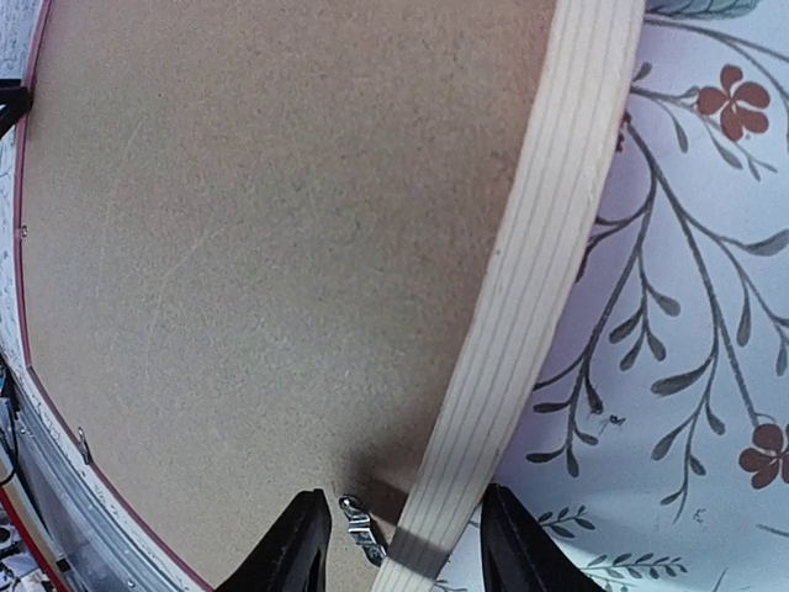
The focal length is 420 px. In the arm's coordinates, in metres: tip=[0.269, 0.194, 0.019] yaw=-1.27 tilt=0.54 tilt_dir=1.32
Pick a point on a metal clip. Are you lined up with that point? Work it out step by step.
Metal clip: pixel (363, 529)
Spot straight below the gripper: (402, 508)
Gap right in the picture ≈ -0.013 m
Gap up in the picture ≈ -0.014 m
Picture right, in the arm's axes = (cos(yaw), sin(yaw)) = (cos(-1.27), sin(-1.27)) = (0.296, -0.955)
Picture up, in the arm's axes = (-sin(yaw), cos(yaw)) = (0.955, 0.296)
Move = gap right × picture right + gap up × picture up = -0.013 × (0.296, -0.955) + (-0.014) × (0.955, 0.296) = (-0.017, 0.008) m
Target = tip + move = (0.269, 0.194) + (-0.017, 0.008) = (0.252, 0.202) m
Length of the move = √((-0.017)² + 0.008²) = 0.019 m
Lined up (within 0.02 m)? 0.019 < 0.02, so yes
